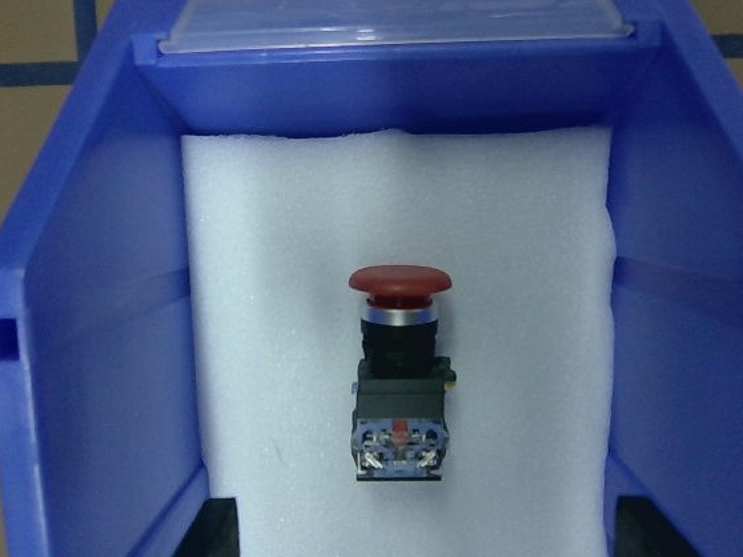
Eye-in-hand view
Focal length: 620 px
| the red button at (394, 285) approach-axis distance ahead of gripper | 65 mm |
